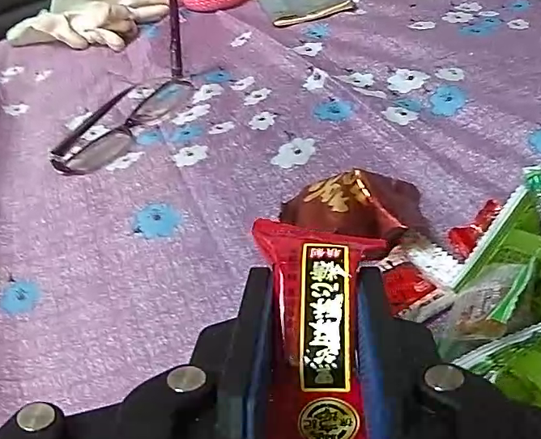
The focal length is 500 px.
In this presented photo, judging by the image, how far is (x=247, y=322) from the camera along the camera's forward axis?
0.096 m

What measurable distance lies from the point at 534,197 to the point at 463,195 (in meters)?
0.044

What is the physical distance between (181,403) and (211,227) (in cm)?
18.2

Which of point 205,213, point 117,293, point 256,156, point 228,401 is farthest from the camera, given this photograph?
point 256,156

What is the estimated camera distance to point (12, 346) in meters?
0.210

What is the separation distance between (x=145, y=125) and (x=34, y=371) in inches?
7.61

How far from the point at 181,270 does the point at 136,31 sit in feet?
1.126

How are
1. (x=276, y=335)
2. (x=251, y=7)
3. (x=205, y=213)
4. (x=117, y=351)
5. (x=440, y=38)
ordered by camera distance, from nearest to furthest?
(x=276, y=335), (x=117, y=351), (x=205, y=213), (x=440, y=38), (x=251, y=7)

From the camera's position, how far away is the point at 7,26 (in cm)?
122.1

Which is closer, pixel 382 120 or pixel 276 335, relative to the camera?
pixel 276 335

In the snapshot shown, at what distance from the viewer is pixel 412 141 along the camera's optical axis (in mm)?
263

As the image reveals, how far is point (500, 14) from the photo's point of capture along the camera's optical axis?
1.268 ft

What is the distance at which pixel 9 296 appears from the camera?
0.233m

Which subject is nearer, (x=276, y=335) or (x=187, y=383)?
(x=187, y=383)

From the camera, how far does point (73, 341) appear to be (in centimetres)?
21.3

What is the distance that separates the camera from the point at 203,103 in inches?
13.74

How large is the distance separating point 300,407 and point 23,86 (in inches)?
18.29

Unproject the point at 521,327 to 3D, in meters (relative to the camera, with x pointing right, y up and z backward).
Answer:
(0.087, -0.040, -0.157)

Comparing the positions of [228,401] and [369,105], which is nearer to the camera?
[228,401]

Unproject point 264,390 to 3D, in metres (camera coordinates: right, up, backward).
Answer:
(-0.002, -0.032, -0.089)

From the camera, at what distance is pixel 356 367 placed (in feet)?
0.331

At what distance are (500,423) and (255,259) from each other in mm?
173

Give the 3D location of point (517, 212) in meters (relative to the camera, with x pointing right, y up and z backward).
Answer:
(0.102, 0.001, -0.190)
